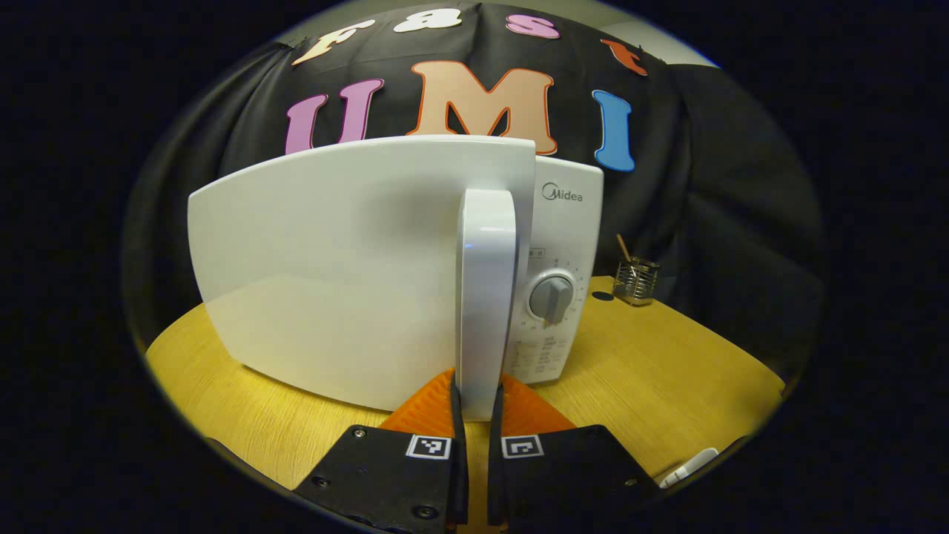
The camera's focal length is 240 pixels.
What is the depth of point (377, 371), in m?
0.14
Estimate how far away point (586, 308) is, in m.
0.42
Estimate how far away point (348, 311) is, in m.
0.12
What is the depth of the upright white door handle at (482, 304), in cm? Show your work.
Physical size ≈ 1.8 cm
Edges: (458, 304), (510, 305)
Size in the image = √((510 - 458)² + (305 - 304)²) = 52 px
Depth = focal length × physical size / size in the image = 240 × 1.8 / 52 = 8.3 cm
